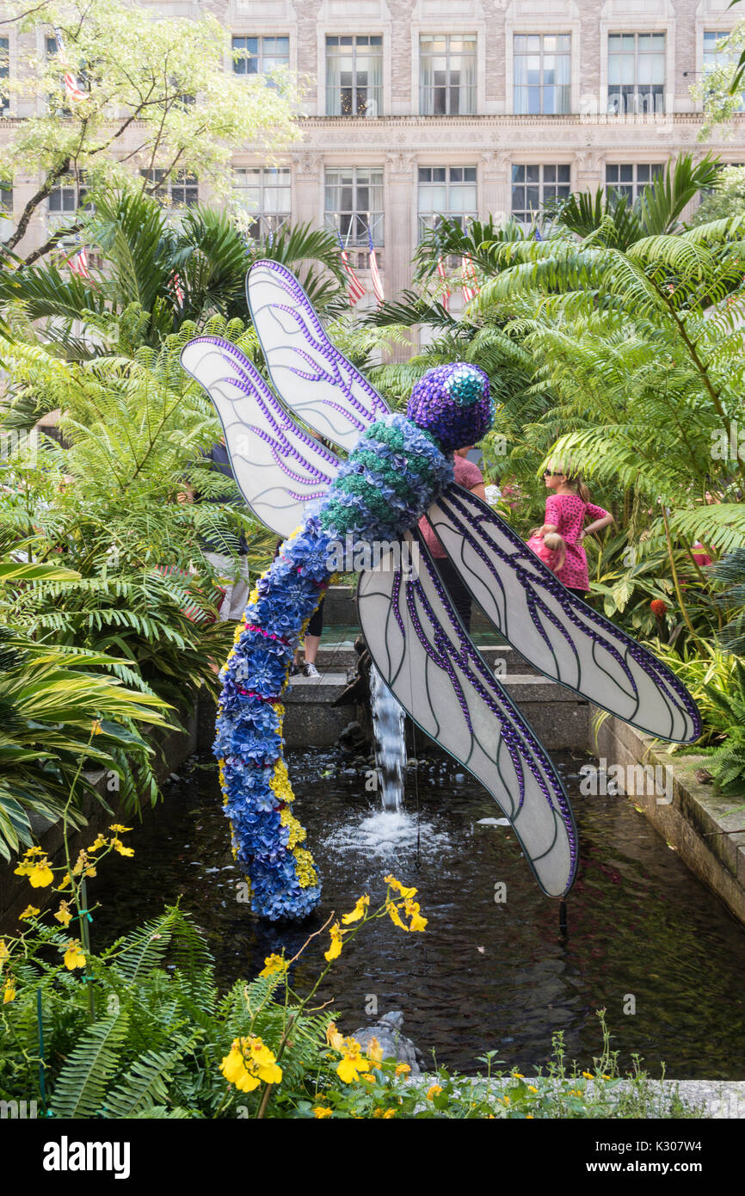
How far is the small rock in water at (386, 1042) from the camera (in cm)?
246.5
